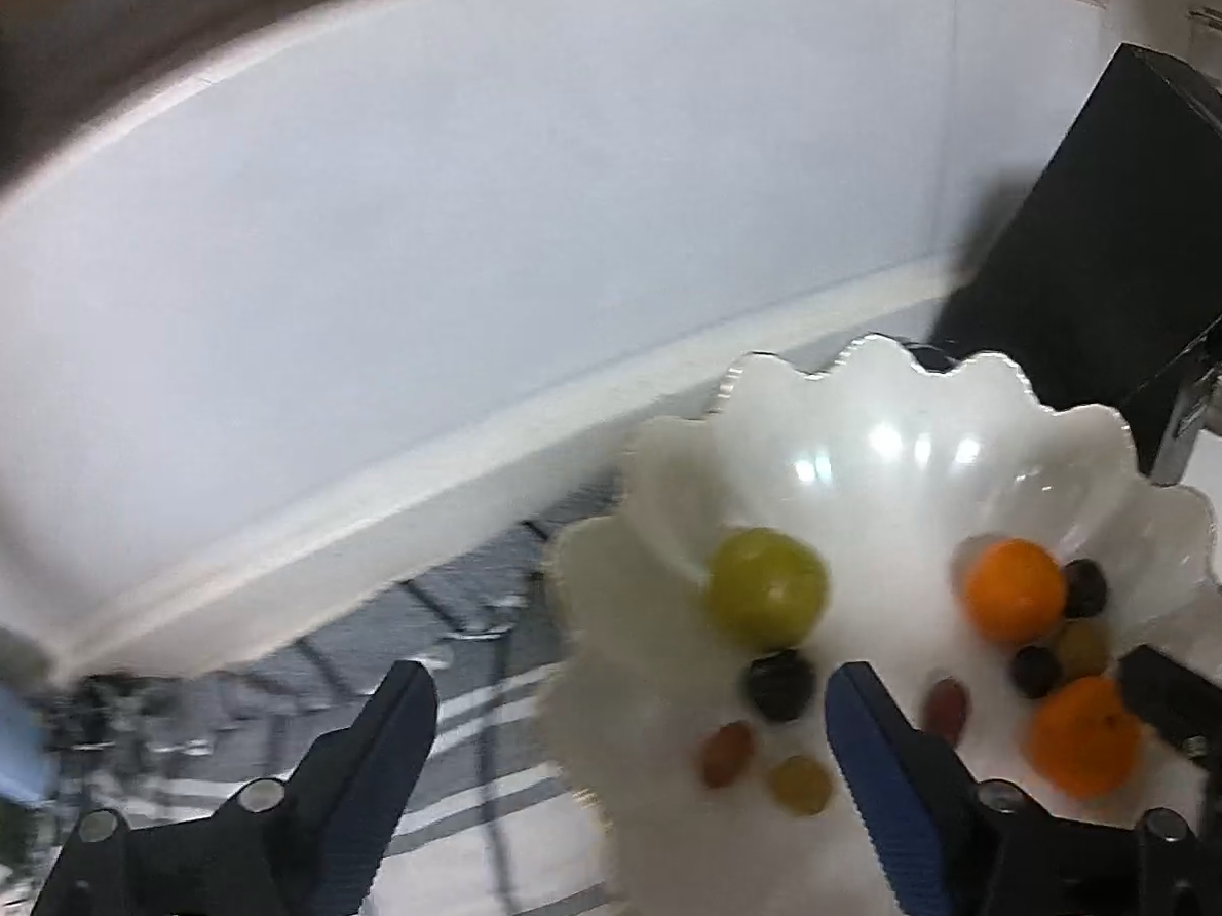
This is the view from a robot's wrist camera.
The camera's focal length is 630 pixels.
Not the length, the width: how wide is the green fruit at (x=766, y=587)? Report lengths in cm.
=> 4.7
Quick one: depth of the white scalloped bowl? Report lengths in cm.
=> 28.0
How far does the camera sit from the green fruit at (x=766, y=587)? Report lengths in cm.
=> 22.5
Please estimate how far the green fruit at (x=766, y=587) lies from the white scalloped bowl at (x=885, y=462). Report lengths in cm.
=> 10.3
